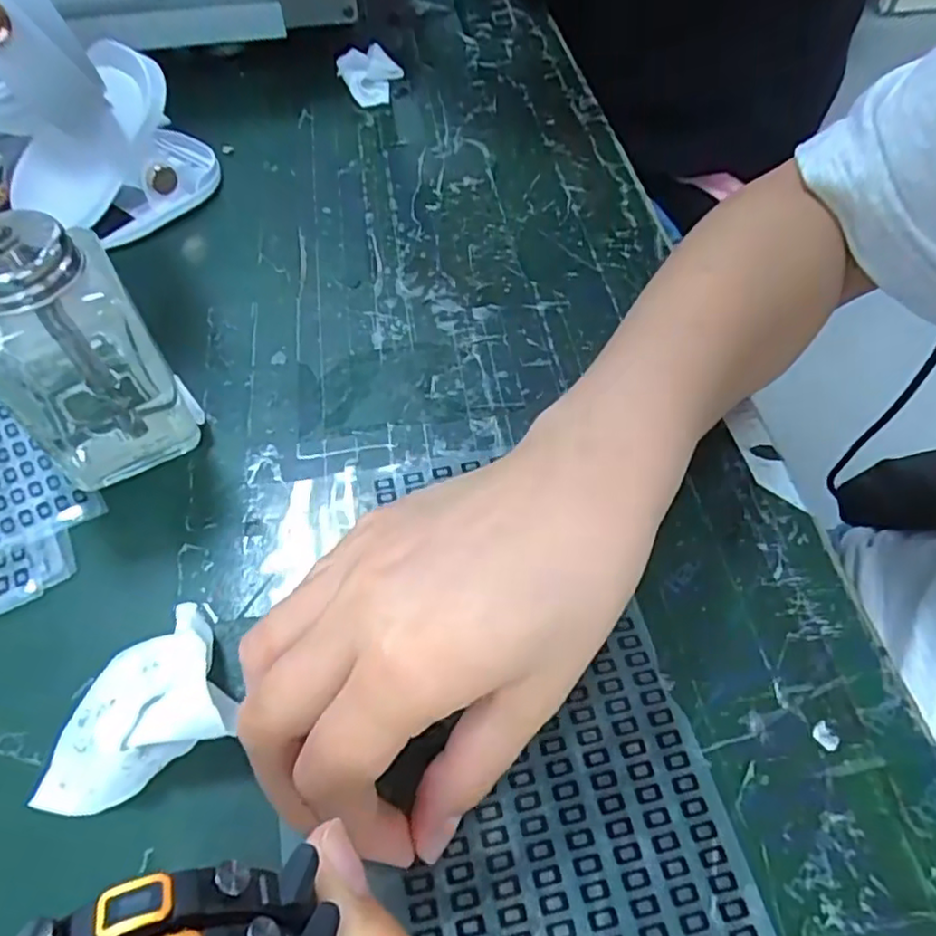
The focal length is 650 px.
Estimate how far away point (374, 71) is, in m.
0.450
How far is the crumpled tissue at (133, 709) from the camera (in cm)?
20.6
